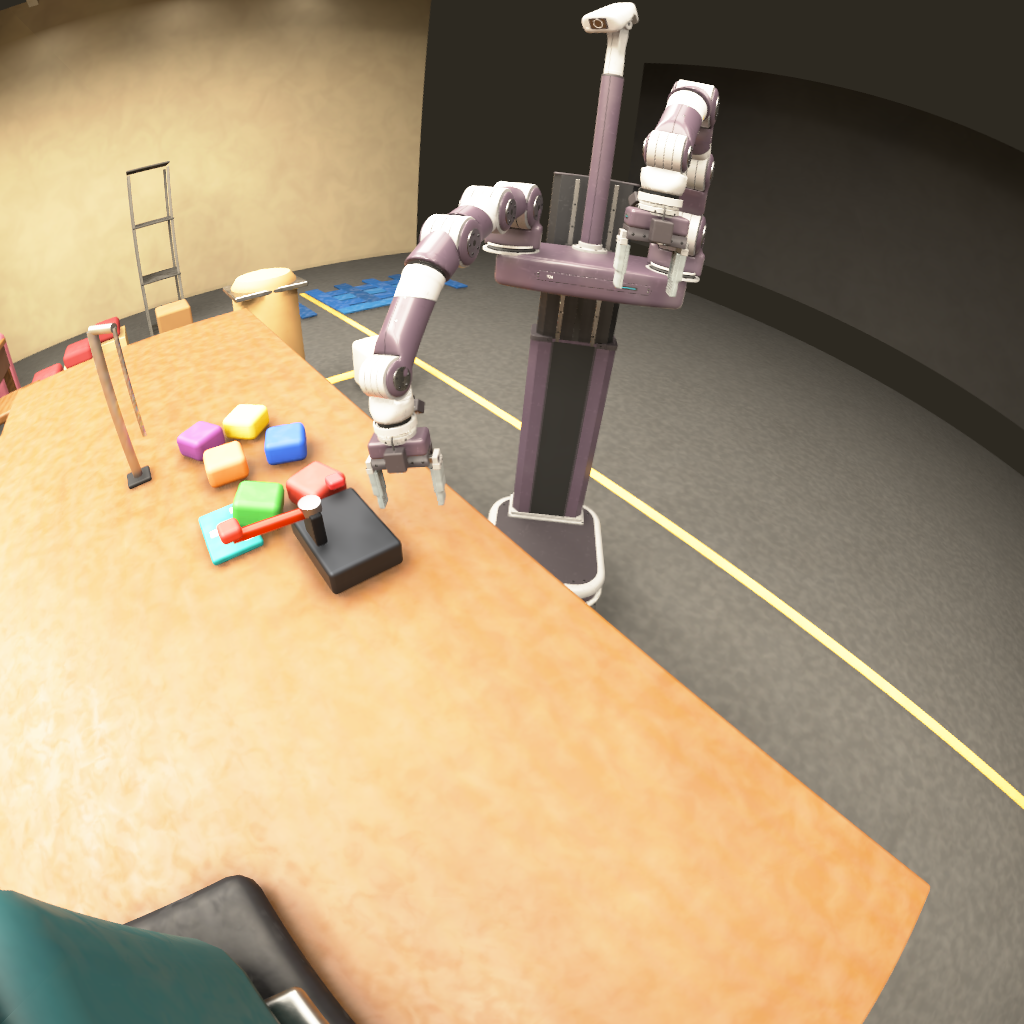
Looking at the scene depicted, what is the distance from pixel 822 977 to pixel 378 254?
7.522 metres

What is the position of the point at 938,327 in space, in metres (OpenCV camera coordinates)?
(6.901, -2.985, 5.481)

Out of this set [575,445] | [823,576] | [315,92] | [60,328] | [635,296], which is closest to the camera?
[635,296]

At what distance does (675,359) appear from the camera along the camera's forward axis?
3.803 metres

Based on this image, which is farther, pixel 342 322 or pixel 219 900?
pixel 342 322

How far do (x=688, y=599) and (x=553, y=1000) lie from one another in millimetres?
1629

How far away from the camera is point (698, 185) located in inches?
31.92

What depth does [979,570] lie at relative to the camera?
6.826ft

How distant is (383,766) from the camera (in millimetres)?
528

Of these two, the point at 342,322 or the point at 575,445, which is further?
the point at 342,322

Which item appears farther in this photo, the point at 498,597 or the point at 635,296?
the point at 635,296

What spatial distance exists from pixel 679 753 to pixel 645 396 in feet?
9.493

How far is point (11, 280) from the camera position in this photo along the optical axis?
2.930m

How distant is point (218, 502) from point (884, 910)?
1297mm

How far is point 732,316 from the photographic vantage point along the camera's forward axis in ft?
17.527

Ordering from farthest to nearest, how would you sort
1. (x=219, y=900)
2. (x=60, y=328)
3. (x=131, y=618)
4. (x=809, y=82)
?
(x=809, y=82) > (x=60, y=328) > (x=131, y=618) > (x=219, y=900)

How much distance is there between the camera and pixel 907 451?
124.25 inches

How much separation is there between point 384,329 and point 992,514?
447.1cm

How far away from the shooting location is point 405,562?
2.600 feet

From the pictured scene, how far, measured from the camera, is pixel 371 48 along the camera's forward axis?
13.447 ft

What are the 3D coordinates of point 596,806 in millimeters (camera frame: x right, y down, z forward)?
(101, 351, 511)

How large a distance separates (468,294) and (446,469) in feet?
10.263

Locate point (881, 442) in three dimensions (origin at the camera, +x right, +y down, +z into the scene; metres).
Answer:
(2.986, -0.562, 3.189)
